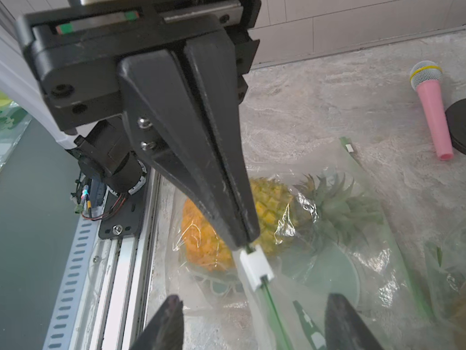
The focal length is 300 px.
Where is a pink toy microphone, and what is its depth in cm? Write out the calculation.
Pixel: (426, 74)
Opposite edges: (423, 61), (437, 156)
Size in the image = sqrt((437 - 423)^2 + (156 - 61)^2) = 96 px
Actual size ≈ 16.4 cm
Depth = focal length * actual size / size in the image = 300 * 16.4 / 96 = 51.2 cm
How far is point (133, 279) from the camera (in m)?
0.467
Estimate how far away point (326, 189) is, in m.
0.440
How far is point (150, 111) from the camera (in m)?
0.122
